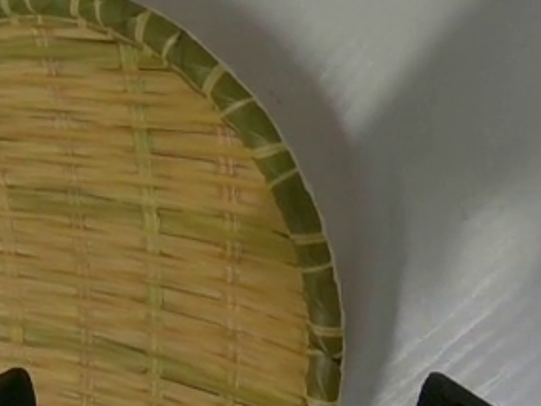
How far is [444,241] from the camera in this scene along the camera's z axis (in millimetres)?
185

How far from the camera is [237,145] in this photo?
0.18m

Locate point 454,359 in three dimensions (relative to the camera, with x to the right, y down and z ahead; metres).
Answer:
(0.047, 0.040, 0.189)

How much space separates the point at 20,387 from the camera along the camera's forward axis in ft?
0.45

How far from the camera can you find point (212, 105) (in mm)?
184

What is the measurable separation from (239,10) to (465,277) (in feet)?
0.29

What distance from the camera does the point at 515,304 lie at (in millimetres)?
180

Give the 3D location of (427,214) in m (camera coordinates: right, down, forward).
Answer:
(0.038, 0.003, 0.185)

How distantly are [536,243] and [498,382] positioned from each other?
3.7 centimetres

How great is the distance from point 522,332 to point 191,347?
9.0cm

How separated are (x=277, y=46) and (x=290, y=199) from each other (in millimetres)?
41

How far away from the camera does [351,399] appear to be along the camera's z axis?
20.4cm

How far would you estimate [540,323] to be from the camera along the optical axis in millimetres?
178

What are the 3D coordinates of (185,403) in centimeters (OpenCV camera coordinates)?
(-2.5, 5.9, 21.5)

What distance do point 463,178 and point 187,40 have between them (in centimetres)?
7.3

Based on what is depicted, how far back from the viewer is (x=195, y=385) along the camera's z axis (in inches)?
8.36

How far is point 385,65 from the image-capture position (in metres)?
0.18
